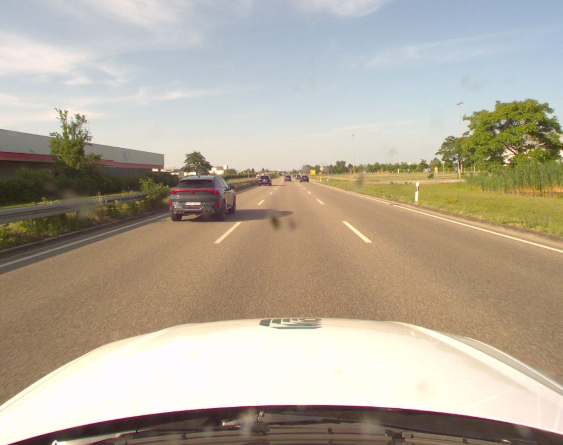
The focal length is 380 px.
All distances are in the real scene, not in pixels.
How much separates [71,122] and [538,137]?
5654 cm

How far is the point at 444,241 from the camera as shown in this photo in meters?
8.82

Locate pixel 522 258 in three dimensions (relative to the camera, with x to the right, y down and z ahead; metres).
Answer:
(4.36, 0.61, 6.95)

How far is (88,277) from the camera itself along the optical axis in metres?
6.06

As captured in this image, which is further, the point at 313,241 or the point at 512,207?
the point at 512,207

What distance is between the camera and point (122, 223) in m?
12.9

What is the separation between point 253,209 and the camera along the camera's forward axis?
58.4 feet

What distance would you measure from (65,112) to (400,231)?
5377 cm

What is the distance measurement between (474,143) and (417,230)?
33962 millimetres

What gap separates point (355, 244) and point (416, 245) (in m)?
1.32

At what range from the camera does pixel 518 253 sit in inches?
289

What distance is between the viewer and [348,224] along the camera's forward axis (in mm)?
11920

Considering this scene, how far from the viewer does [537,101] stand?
37035 millimetres

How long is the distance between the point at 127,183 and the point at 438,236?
6552 centimetres

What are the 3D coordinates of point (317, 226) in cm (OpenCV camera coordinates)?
(110, 8, 1164)

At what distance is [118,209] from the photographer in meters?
12.6

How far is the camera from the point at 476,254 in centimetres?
724

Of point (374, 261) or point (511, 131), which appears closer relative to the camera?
point (374, 261)

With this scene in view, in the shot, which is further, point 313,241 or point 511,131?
point 511,131

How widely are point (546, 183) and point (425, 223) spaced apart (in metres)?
26.2

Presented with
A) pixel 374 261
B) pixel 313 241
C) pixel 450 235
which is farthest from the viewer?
pixel 450 235

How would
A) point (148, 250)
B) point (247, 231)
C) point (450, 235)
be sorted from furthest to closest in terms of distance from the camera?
point (247, 231) > point (450, 235) > point (148, 250)

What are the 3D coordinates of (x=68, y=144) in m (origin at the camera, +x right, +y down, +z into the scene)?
(-28.32, -10.36, 49.73)
